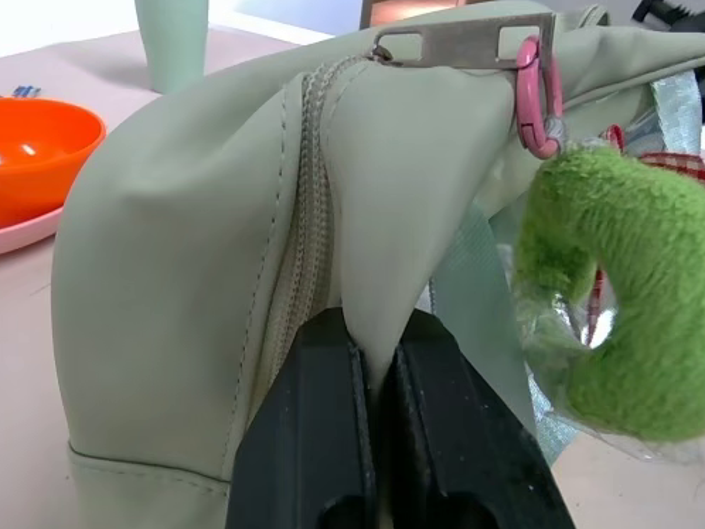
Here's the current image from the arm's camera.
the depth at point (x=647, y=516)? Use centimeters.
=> 22.1 centimeters
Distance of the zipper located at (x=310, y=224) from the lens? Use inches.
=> 3.9 inches
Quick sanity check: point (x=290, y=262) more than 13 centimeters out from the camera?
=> no
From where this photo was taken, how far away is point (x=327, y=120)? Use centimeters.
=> 9.7 centimeters
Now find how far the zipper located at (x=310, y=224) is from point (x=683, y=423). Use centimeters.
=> 6.4 centimeters
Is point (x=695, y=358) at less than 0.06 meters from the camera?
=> no
